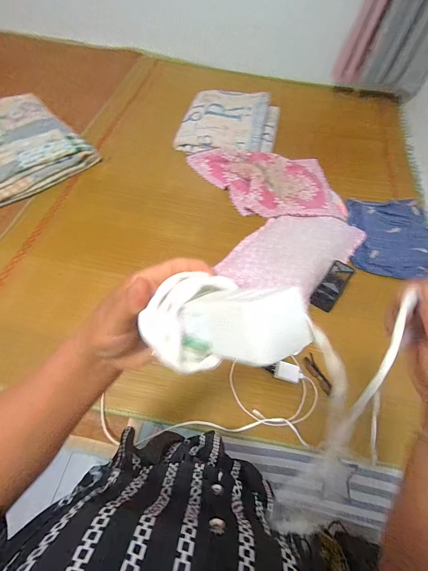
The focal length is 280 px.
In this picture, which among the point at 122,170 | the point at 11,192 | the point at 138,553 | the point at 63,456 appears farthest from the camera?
the point at 122,170

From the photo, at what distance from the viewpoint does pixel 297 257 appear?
2.939 feet

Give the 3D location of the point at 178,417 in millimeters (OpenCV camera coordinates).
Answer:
(-90, 334, 709)

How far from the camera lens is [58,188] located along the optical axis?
107.8 cm

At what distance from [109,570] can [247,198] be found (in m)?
1.079

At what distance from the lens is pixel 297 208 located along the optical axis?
105.0cm

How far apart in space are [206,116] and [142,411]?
1.277 meters

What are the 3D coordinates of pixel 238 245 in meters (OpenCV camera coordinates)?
(0.085, -0.143, 1.000)

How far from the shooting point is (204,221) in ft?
3.511

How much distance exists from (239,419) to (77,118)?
5.503 ft

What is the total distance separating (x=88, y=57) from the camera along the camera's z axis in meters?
1.571

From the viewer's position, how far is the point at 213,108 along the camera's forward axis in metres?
1.357

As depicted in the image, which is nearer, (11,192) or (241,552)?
(241,552)

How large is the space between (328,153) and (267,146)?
1.259 ft

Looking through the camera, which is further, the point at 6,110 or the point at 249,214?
the point at 6,110

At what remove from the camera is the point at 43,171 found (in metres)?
1.061

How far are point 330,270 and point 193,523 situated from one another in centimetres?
77.9

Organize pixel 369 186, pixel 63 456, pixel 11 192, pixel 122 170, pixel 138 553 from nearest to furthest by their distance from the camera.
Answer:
pixel 138 553 < pixel 63 456 < pixel 11 192 < pixel 122 170 < pixel 369 186

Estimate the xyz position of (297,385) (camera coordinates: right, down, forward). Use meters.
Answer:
(0.225, 0.270, 0.755)

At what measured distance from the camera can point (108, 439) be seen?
693 mm

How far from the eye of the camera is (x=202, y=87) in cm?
163.9

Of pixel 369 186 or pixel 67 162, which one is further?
pixel 369 186

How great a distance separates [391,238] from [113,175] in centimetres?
109.0
